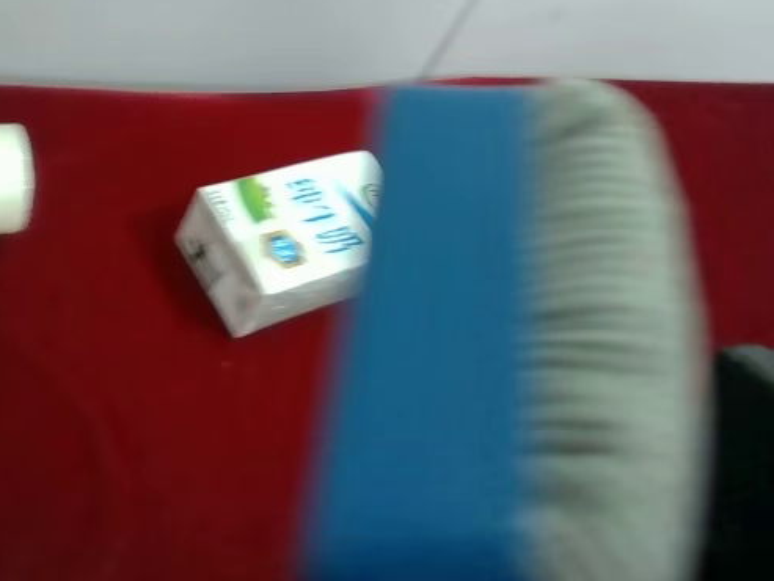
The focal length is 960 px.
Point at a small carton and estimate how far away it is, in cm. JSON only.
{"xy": [273, 242], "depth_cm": 44.8}
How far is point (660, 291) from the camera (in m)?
0.09
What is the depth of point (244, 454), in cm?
41.8
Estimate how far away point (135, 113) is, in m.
0.53
